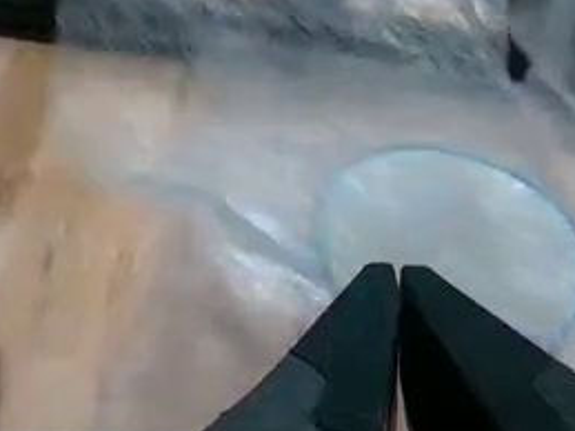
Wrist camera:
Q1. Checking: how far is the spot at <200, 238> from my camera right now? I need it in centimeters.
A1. About 35.0 centimeters.

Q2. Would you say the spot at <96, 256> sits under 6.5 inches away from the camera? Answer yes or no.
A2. No.

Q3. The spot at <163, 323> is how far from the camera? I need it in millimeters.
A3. About 309 millimeters.

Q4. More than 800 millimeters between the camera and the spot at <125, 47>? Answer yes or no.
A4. No.

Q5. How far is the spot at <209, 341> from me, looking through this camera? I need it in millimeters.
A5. About 305 millimeters.

